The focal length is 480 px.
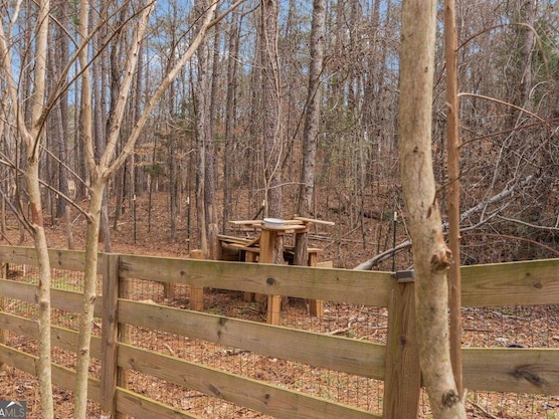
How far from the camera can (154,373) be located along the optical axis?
3.15 m

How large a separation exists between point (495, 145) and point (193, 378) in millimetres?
6597

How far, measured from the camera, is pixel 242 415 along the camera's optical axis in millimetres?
3683

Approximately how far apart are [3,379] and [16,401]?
109cm

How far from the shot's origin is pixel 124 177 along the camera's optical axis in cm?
1900

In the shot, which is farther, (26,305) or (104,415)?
(26,305)

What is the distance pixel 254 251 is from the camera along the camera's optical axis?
6.29m

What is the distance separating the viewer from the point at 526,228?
7.58 m

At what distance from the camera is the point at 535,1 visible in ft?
28.6

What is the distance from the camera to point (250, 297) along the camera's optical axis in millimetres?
6489

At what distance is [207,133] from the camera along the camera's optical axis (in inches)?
536

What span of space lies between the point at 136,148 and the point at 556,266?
19.6m

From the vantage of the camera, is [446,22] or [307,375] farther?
[307,375]

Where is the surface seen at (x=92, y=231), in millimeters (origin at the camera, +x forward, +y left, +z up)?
(2225, 865, -103)

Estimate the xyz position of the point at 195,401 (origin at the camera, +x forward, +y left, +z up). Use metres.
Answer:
(4.00, 0.70, -1.60)

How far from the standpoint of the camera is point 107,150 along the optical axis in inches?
88.1

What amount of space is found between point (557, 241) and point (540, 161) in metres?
1.38

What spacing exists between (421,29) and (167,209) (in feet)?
67.5

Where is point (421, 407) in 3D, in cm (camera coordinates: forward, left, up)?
(332, -99, -138)

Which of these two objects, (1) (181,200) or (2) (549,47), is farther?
(1) (181,200)

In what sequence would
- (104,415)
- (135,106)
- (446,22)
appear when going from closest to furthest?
(446,22)
(104,415)
(135,106)

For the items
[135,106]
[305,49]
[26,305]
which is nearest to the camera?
[26,305]

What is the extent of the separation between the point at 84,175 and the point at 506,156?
805 inches
